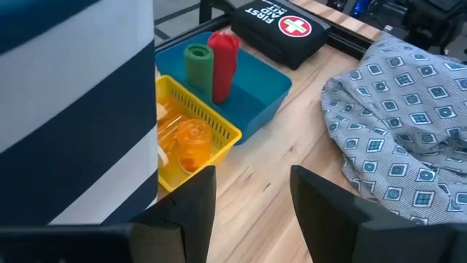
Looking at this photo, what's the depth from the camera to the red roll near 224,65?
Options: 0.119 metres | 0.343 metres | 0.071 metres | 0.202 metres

0.343 metres

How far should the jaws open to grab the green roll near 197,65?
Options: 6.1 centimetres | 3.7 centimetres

3.7 centimetres

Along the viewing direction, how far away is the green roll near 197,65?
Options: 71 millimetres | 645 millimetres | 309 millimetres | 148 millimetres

309 millimetres

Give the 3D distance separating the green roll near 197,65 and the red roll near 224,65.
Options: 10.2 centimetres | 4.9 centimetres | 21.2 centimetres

4.9 centimetres

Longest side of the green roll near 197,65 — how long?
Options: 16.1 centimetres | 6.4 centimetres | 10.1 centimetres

6.4 centimetres

